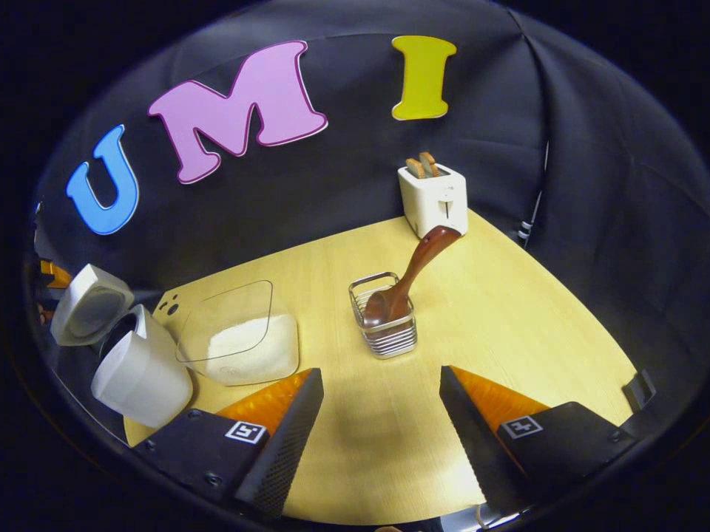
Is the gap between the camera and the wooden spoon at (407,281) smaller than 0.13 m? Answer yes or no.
No.
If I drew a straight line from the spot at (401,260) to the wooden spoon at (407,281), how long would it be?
0.244 m.
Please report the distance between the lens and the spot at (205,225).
0.534 m.
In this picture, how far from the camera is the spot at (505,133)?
0.467 m.
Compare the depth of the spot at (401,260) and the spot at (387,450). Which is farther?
The spot at (401,260).
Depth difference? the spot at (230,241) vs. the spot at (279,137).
0.191 m.
